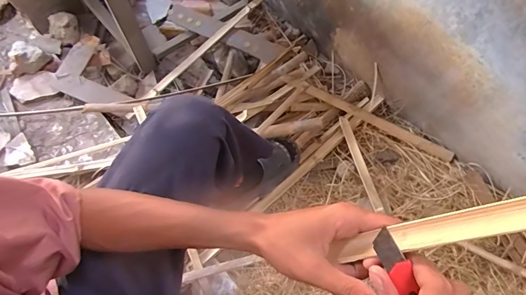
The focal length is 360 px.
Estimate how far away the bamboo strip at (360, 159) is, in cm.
100.3
